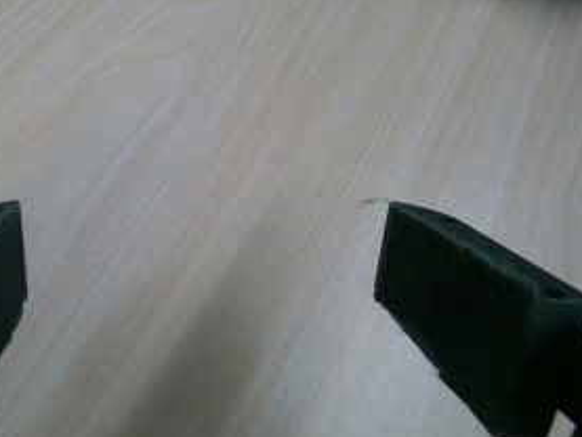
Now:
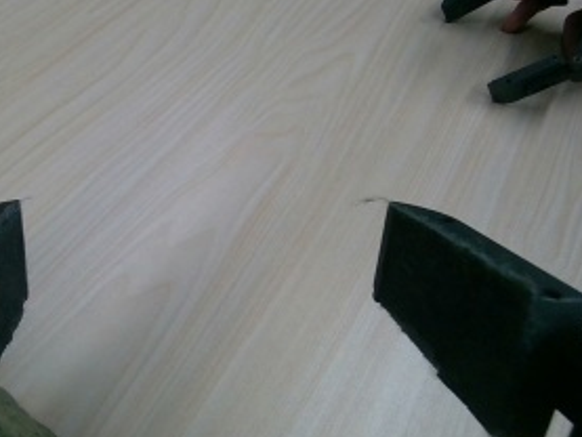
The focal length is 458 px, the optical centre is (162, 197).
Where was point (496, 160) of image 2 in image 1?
[515, 76]
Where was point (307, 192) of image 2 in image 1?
[209, 148]
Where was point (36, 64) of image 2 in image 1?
out of view
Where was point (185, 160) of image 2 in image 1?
[5, 108]
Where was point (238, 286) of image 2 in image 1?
[73, 331]
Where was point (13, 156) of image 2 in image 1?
out of view
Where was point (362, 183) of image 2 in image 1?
[301, 128]
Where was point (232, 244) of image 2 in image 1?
[69, 252]
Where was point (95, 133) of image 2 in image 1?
out of view
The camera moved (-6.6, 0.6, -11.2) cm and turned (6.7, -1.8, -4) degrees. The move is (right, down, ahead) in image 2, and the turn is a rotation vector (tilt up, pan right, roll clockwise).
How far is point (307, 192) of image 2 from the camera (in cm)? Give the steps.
Same point in image 1: (209, 148)
Lens distortion: small
With the camera's turn undone = (209, 148) rotated by (-6.7, 1.8, 4) degrees = (225, 206)
Shift in x = 225 − 307 = -82 px
Pixels from centre = 225 − 162 = 63 px
Depth = (focal length × move right − pixels from centre × move ahead) / shift = (458 × (-6.6) − 63 × (-11.2)) / (-82) = (-3022.8 − (-705.6)) / (-82) = -2317.2 / (-82) = 28.3 cm
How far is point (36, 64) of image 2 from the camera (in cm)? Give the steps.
Same point in image 1: out of view, so can't triangulate
Depth ≈ 32.6 cm
